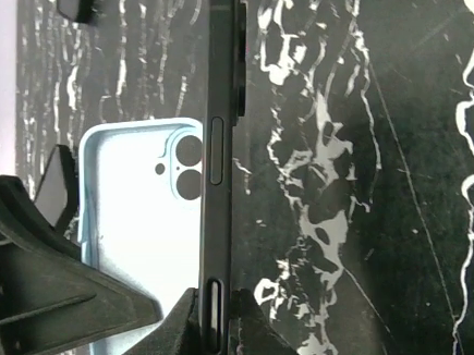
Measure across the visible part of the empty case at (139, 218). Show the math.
True span ≈ 9.0 cm
Endpoints: (138, 289), (141, 122)
Apparent span = √((141 − 138)² + (289 − 122)²) = 167 px
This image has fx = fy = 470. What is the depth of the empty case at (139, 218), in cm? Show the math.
Distance = focal length × true span / apparent span = 470 × 9.0 / 167 = 25.3 cm
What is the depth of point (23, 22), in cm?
62.1
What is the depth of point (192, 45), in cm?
28.2
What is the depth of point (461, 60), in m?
0.150
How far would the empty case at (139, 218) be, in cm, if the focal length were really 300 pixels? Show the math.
Distance = focal length × true span / apparent span = 300 × 9.0 / 167 = 16.2 cm
